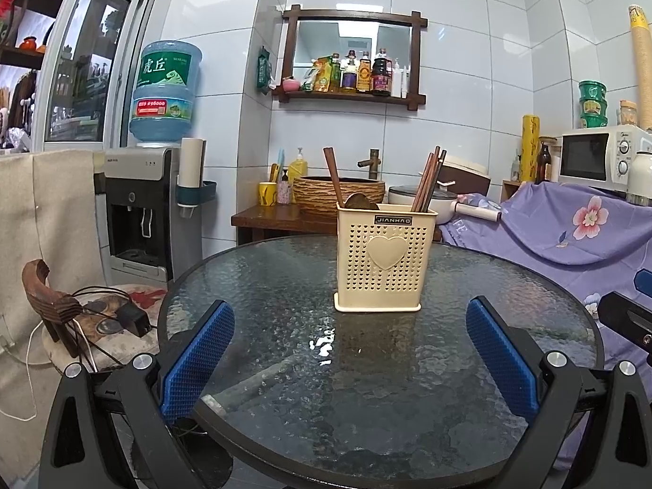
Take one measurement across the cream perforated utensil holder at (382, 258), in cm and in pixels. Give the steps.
True size ≈ 13.2 cm
Edge pixels: (337, 256), (427, 260)
Size in the image = sqrt((427 - 337)^2 + (260 - 256)^2) = 90 px
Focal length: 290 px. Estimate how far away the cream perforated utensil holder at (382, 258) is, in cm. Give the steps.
Depth = focal length * true size / size in the image = 290 * 13.2 / 90 = 42.5 cm
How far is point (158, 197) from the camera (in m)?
0.806
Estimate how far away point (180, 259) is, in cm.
93.9
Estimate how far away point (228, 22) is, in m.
0.953
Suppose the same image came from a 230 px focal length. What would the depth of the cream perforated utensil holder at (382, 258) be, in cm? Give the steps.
Depth = focal length * true size / size in the image = 230 * 13.2 / 90 = 33.7 cm
